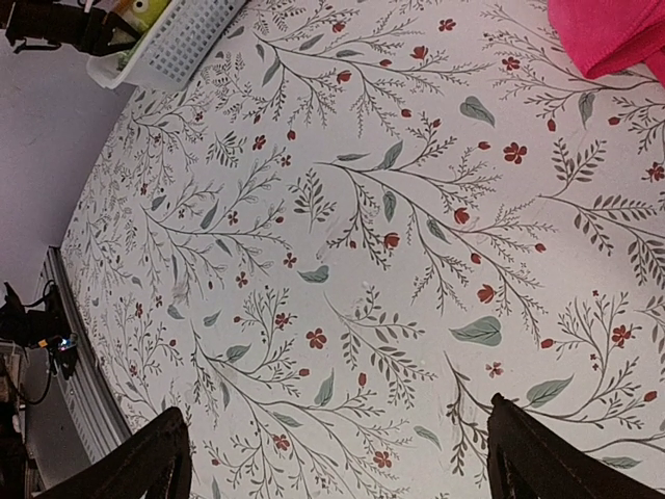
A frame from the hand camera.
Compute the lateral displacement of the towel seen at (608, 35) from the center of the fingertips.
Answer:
18.5 cm to the right
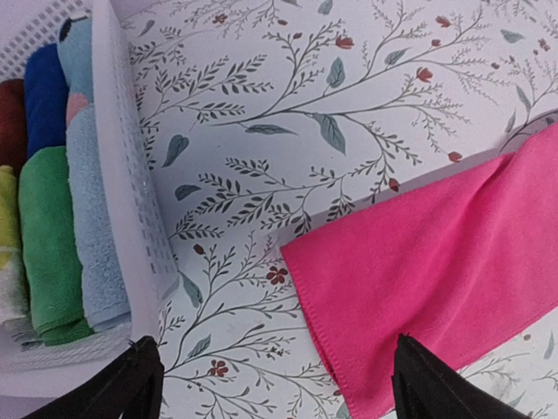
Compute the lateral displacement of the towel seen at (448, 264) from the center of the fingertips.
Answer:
12.1 cm to the right
